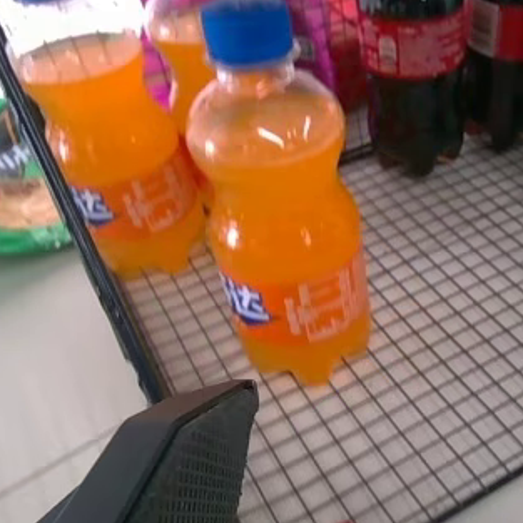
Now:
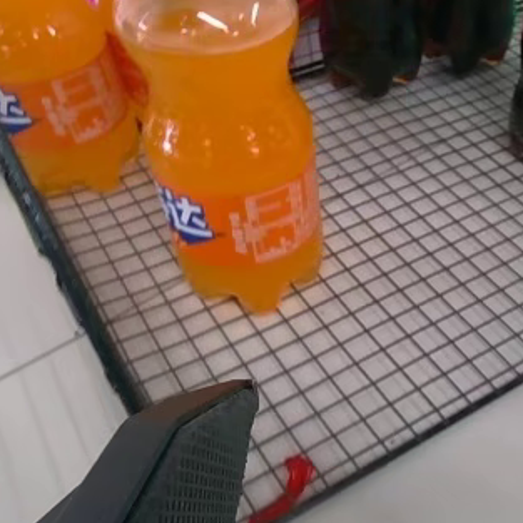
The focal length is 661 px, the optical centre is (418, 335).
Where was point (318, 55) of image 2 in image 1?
[367, 139]
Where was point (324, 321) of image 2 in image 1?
[372, 393]
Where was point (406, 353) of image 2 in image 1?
[449, 423]
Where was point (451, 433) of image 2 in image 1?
[491, 500]
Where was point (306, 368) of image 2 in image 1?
[355, 438]
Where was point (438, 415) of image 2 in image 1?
[478, 483]
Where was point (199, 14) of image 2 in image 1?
[259, 131]
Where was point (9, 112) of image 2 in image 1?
[94, 209]
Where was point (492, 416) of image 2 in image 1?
out of view
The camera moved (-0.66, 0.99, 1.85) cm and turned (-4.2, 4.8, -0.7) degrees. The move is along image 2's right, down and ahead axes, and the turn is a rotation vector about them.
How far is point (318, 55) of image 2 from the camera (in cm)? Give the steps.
Same point in image 1: (367, 139)
Lens distortion: small
Without the rotation = (367, 139) rotated by (4.2, -4.8, 0.7) degrees = (312, 82)
Disparity in y = 82 - 55 = 27 px
Pixels from centre = 82 - 335 = -253 px
Depth = (focal length * move down - pixels from centre * move ahead) / disparity = (661 * 0.99 - (-253) * 1.85) / 27 = (654.39 - (-468.05)) / 27 = 1122.44 / 27 = 41.6 cm
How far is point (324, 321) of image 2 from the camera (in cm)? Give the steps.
Same point in image 1: (372, 393)
Lens distortion: small
Without the rotation = (372, 393) rotated by (4.2, -4.8, 0.7) degrees = (316, 344)
Disparity in y = 344 - 321 = 23 px
Pixels from centre = 344 - 335 = 9 px
Depth = (focal length * move down - pixels from centre * move ahead) / disparity = (661 * 0.99 - 9 * 1.85) / 23 = (654.39 - 16.65) / 23 = 637.74 / 23 = 27.7 cm
